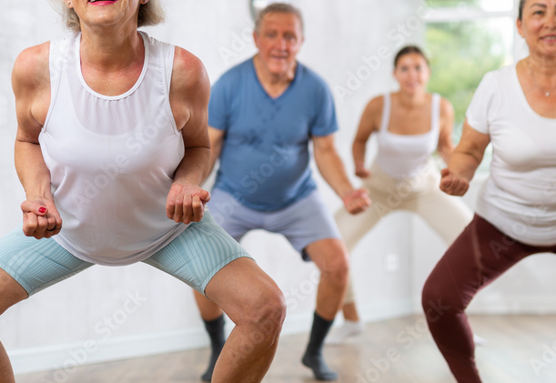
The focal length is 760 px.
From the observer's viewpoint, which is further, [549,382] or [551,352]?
[551,352]

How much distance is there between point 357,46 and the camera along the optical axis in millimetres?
4971

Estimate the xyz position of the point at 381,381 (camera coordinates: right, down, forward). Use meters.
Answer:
(0.43, 0.80, 3.14)

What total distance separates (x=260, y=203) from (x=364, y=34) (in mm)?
2347

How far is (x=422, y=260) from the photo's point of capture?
17.5ft

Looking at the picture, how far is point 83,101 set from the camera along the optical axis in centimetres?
173

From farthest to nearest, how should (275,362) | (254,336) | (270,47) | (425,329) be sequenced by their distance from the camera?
(425,329) → (275,362) → (270,47) → (254,336)

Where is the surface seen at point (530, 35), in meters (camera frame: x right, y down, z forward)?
(0.78, -0.48, 2.31)

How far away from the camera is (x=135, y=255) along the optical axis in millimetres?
1850

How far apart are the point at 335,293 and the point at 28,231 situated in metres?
1.78

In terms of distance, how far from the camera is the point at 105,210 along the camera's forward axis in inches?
69.3

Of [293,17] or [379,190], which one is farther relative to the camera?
[379,190]

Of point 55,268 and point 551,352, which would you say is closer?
point 55,268

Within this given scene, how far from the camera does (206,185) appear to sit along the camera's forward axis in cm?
404

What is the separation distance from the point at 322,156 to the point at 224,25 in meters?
1.47

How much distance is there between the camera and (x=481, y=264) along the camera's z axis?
2302mm

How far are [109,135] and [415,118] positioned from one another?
8.33ft

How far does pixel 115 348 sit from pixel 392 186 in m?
1.61

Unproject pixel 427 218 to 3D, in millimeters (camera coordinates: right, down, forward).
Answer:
(783, 143, 3946)

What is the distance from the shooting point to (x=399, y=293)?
17.2ft

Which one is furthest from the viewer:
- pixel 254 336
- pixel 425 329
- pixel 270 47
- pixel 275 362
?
pixel 425 329

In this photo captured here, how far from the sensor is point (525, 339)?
4168mm

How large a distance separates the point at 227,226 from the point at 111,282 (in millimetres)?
1038
